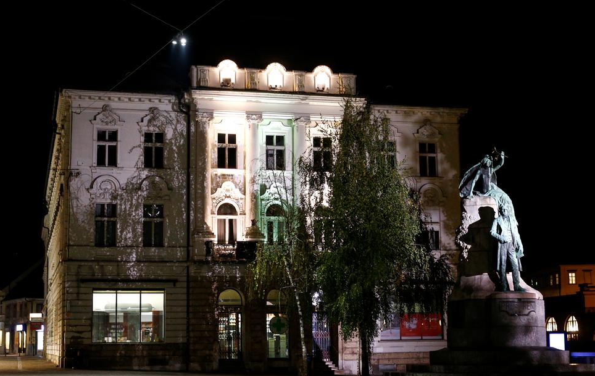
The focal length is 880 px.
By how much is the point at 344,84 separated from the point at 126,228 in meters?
13.6

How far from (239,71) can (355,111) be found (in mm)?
12893

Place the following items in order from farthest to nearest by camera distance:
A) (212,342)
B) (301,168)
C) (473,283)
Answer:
1. (212,342)
2. (301,168)
3. (473,283)

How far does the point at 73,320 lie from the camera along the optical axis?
42164mm

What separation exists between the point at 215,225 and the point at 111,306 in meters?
6.45

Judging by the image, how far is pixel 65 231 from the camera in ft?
143

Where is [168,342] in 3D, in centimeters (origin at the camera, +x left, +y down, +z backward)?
(632, 761, -4316)

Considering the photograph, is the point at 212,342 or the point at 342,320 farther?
the point at 212,342

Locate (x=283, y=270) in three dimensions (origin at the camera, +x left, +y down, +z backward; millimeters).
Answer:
(519, 3094, -32815)

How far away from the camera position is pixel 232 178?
44988 mm

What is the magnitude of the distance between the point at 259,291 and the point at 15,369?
11.8 metres

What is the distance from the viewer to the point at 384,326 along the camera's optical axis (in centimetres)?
3373

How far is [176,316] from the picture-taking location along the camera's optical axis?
43537mm

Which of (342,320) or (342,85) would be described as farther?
(342,85)

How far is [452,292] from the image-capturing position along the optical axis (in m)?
27.7

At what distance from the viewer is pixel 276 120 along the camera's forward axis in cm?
4565

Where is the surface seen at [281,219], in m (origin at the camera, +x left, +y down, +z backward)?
(0.72, 1.39, -38.85)

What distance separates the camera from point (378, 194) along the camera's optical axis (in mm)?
31229

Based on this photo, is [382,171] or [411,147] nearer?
[382,171]

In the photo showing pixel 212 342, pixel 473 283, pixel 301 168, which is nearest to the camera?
pixel 473 283

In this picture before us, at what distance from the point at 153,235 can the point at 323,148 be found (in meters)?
13.7

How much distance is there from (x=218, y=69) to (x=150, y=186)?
686cm

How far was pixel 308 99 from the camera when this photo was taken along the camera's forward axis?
45.4 metres
